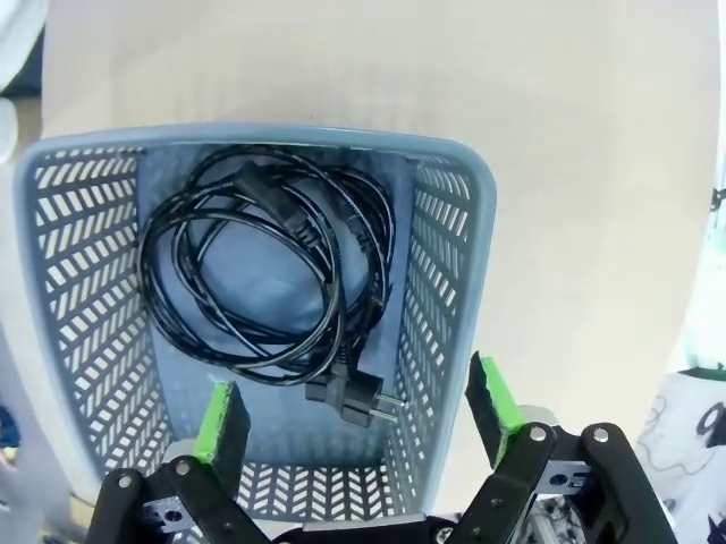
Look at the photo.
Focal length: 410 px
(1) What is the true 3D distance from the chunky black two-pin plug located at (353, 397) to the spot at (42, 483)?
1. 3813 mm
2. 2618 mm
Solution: 2.
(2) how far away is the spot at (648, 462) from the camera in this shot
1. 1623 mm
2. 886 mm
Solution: 1.
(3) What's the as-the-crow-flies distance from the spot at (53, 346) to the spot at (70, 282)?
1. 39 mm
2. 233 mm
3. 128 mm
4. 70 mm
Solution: 1.
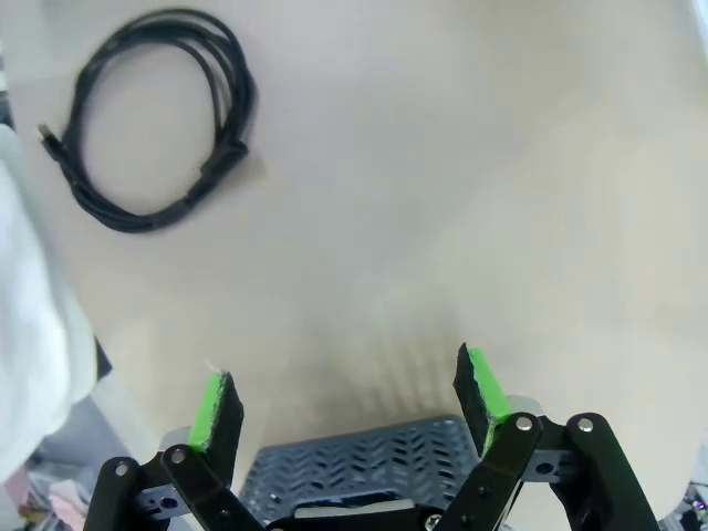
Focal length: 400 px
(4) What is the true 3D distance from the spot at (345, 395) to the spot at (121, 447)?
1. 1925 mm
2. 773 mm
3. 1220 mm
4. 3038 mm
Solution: 1.
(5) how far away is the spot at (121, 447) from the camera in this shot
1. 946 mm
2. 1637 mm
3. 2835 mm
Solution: 2.
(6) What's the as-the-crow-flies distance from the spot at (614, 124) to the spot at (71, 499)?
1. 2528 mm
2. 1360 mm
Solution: 1.
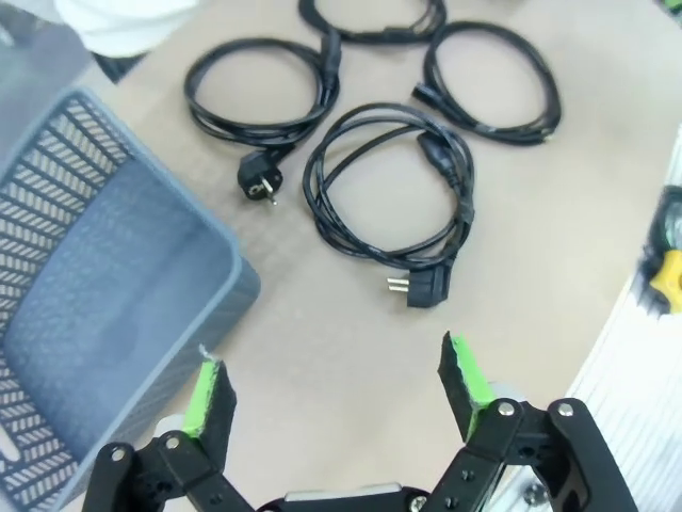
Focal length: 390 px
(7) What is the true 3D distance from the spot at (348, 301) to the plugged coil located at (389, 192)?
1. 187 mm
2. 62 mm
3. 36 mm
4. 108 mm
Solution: 4.
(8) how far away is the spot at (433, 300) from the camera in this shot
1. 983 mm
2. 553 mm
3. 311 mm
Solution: 3.
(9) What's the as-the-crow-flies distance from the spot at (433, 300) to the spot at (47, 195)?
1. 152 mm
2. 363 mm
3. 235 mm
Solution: 2.
